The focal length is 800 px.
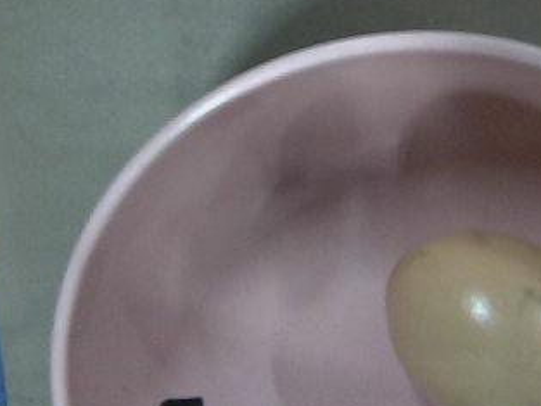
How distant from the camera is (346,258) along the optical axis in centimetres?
19.3

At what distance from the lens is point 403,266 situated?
17.5 cm

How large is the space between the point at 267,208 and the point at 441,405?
5.8cm

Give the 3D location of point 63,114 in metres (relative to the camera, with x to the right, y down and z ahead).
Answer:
(-0.049, -0.021, 0.196)

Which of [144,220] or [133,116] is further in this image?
[133,116]

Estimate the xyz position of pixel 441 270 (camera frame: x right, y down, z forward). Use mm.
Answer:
(36, 14, 168)

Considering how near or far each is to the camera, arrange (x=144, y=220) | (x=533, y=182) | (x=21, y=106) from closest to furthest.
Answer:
(x=144, y=220)
(x=533, y=182)
(x=21, y=106)

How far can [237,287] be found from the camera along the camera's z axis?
0.194 meters

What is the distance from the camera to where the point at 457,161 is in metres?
0.179

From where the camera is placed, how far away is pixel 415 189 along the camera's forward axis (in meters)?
0.184

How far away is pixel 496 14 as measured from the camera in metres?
0.173

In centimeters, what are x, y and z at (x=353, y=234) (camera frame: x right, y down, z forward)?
(2.0, 0.7, 19.0)

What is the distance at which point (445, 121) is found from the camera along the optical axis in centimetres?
17.0

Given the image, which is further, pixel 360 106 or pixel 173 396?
pixel 173 396

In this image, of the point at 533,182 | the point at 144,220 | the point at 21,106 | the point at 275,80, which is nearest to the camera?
the point at 275,80

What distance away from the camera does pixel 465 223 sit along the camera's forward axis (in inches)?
7.31

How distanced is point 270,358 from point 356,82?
8.2 centimetres

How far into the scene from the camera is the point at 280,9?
18.0 centimetres

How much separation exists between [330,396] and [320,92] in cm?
8.6

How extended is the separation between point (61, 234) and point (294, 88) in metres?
0.089

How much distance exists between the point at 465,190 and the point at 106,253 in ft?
0.268

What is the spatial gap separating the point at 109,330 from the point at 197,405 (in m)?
0.026

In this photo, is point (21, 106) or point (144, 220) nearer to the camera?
point (144, 220)
